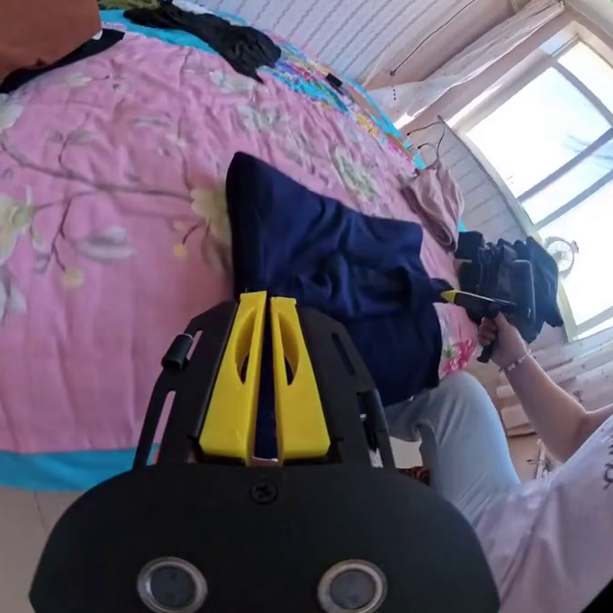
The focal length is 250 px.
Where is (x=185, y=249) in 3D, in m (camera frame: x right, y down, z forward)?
(-0.134, -0.063, 0.257)

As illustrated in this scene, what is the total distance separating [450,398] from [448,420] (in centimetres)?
6.0

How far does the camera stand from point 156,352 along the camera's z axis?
0.206 metres

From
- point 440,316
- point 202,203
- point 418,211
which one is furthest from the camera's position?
point 418,211

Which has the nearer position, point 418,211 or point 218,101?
point 218,101

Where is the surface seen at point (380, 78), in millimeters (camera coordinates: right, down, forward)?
(817, -2219, 1837)

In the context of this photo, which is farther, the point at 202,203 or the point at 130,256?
the point at 202,203

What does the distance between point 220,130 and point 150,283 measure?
0.335m

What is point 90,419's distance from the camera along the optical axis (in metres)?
0.154

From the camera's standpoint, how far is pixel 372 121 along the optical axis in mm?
1279

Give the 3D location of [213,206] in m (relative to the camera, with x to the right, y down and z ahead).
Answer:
(-0.119, -0.130, 0.298)

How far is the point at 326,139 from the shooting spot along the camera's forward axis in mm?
649

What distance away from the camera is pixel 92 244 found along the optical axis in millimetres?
185

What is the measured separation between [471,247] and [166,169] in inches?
42.47

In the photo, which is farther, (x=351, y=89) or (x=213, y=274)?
(x=351, y=89)

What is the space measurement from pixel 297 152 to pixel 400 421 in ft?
2.516

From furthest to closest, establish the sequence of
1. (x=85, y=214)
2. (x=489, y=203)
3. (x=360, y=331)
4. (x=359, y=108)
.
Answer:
(x=489, y=203) → (x=359, y=108) → (x=360, y=331) → (x=85, y=214)

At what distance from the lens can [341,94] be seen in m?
1.165

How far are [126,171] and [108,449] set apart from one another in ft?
1.016

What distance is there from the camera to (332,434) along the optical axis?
0.220ft

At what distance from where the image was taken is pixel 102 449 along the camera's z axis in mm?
159

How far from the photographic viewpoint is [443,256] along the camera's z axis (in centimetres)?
85.3

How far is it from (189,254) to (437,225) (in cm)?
91.5
